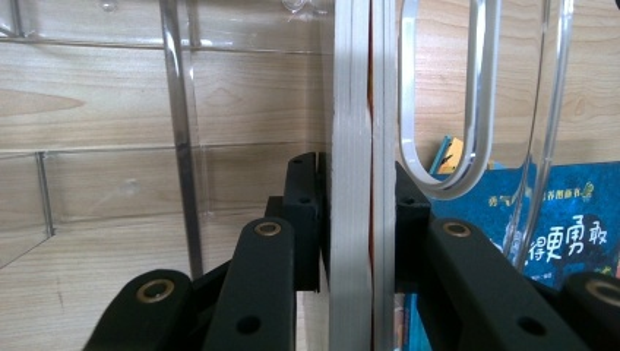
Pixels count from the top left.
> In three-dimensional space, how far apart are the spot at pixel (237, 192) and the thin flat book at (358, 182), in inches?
5.7 inches
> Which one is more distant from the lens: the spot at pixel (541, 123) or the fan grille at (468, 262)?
I don't see the fan grille anywhere in the frame.
